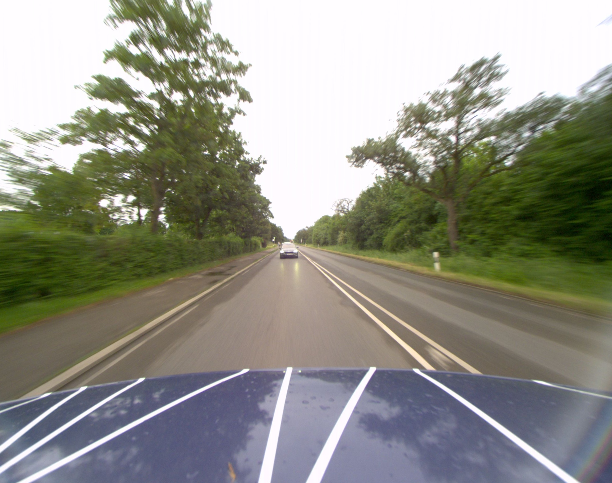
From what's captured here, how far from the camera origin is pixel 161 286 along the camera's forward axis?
8815 millimetres

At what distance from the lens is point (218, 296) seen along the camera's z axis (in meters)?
7.77

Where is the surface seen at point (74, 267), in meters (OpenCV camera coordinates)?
(-6.82, 0.77, 6.77)

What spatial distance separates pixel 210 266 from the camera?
15569 millimetres

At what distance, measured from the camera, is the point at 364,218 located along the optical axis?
103 ft

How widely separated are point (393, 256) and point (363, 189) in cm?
1362

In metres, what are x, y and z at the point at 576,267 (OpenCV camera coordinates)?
(9.93, 0.97, 9.79)

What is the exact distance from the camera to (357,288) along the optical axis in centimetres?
870

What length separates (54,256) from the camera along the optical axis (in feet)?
19.8

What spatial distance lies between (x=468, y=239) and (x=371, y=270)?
6.19m

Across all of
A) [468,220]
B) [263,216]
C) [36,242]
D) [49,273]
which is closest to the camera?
[36,242]

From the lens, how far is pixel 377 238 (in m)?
28.1

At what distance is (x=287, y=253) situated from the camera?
23.4 meters

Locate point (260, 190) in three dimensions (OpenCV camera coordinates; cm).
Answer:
(-701, -772, 3708)

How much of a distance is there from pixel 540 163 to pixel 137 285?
15395mm

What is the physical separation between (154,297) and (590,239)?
15.2 m

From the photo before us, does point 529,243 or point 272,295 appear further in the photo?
point 529,243

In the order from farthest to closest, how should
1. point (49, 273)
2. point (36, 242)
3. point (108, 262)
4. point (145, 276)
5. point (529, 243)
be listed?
point (529, 243)
point (145, 276)
point (108, 262)
point (49, 273)
point (36, 242)

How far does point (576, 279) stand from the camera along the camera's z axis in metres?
8.80

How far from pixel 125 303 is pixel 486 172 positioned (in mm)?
18430

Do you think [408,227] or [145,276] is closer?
[145,276]

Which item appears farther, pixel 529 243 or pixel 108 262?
pixel 529 243

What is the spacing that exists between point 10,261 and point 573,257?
57.8 ft
